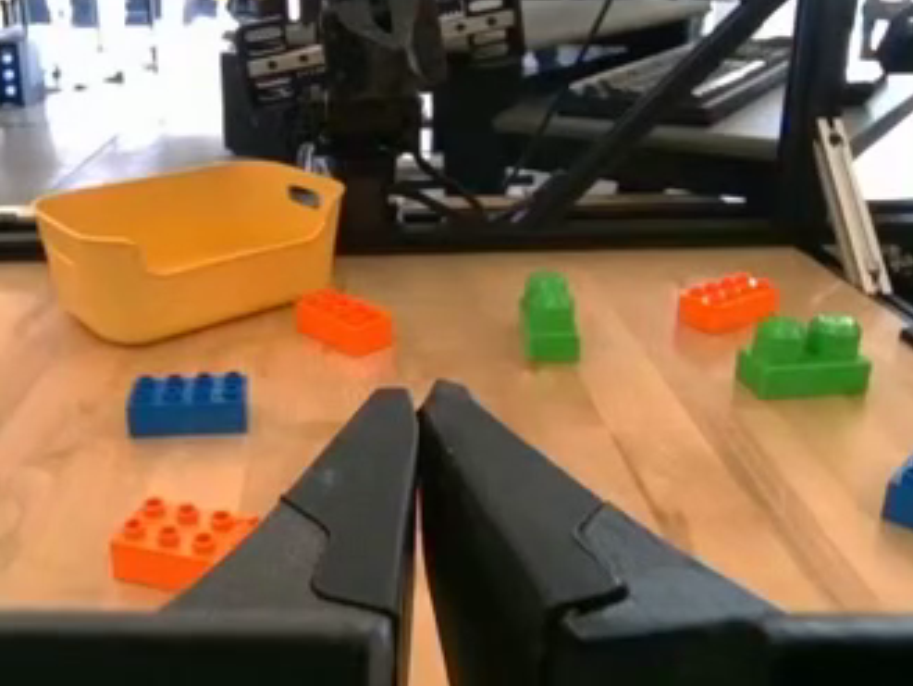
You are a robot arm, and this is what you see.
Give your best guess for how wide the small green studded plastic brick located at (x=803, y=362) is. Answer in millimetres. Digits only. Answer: 41
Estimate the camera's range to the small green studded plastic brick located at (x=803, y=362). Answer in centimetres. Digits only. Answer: 50.0
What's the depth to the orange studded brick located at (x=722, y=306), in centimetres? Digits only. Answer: 58.6
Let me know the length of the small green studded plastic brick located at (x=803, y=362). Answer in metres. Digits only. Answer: 0.065
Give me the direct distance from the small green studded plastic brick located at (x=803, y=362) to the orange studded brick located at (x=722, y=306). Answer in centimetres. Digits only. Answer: 9.1
